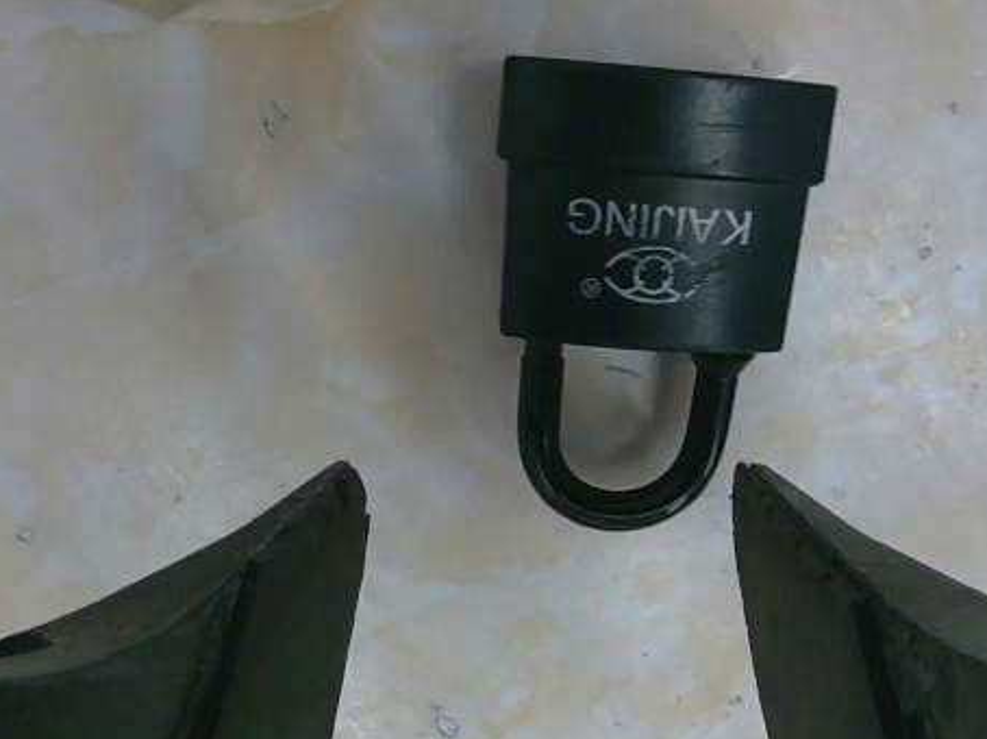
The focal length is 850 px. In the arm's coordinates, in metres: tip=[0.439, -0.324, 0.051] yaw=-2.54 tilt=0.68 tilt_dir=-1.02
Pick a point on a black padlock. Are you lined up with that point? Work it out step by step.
Black padlock: pixel (666, 205)
Going straight down, the gripper lands at: (548, 461)
Offset right in the image ≈ 0.019 m
Offset up in the image ≈ 0.049 m
Image right, in the arm's axes = (cos(yaw), sin(yaw)) = (cos(-2.54), sin(-2.54)) = (-0.824, -0.566)
Image up, in the arm's axes = (-sin(yaw), cos(yaw)) = (0.566, -0.824)
Move = offset right * image right + offset up * image up = 0.019 * (-0.824, -0.566) + 0.049 * (0.566, -0.824) = (0.012, -0.051) m
Target = tip + move = (0.439, -0.324) + (0.012, -0.051) = (0.451, -0.375) m
Length of the move = sqrt(0.012^2 + (-0.051)^2) = 0.052 m
Lined up (within 0.02 m)? 0.052 >= 0.02, so no
